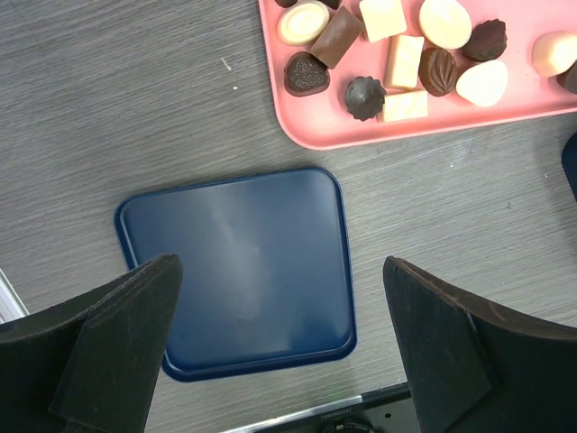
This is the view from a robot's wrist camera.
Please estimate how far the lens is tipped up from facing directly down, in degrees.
18
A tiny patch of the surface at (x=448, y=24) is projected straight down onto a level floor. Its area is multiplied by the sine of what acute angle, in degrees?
87
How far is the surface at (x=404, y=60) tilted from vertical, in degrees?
88
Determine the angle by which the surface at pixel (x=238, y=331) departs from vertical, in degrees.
90
